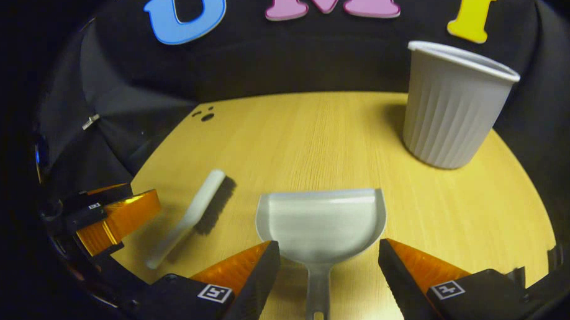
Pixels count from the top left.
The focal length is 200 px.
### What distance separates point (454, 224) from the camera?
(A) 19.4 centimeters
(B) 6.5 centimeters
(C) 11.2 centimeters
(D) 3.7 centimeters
(A) 19.4 centimeters

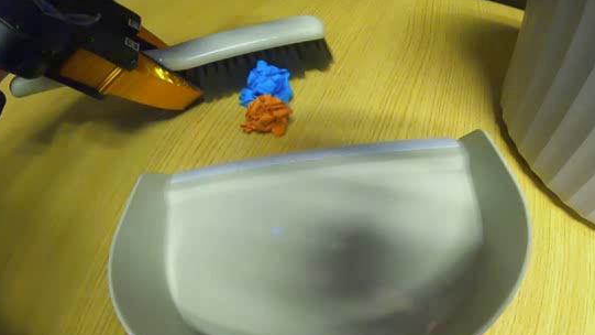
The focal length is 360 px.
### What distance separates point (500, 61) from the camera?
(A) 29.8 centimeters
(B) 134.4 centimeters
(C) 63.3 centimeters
(A) 29.8 centimeters

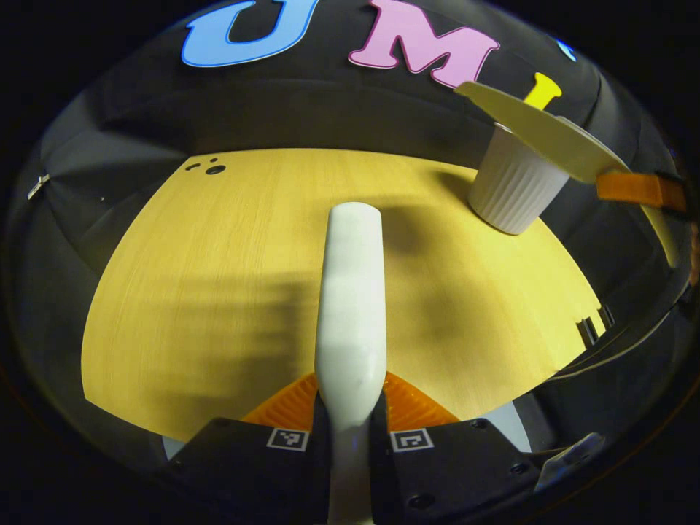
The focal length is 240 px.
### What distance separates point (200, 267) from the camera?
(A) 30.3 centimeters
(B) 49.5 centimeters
(A) 30.3 centimeters

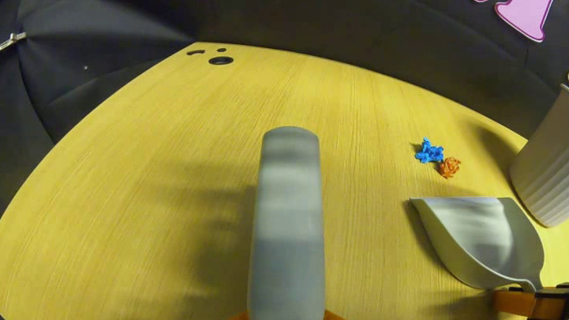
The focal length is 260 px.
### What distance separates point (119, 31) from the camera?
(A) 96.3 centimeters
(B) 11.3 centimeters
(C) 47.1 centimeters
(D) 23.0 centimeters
(C) 47.1 centimeters

